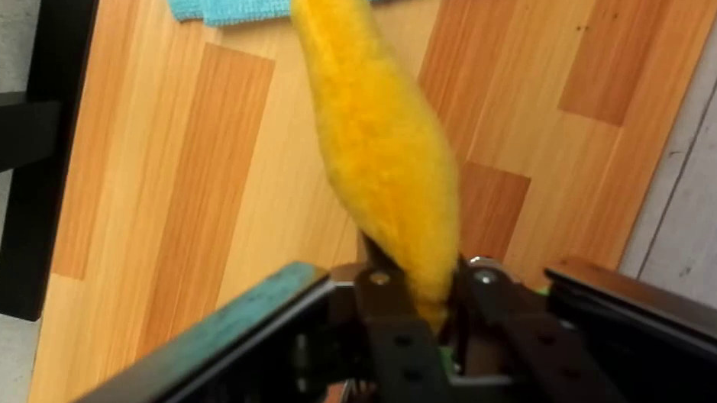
tapered orange-yellow plush carrot in view	yes
